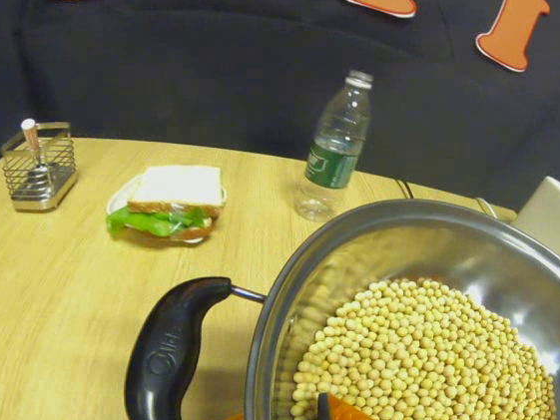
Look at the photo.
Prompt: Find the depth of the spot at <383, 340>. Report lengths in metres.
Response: 0.183 m

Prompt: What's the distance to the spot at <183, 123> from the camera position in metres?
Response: 0.568 m

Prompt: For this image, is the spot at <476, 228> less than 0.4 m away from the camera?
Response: yes

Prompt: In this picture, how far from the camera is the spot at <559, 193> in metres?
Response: 0.335 m

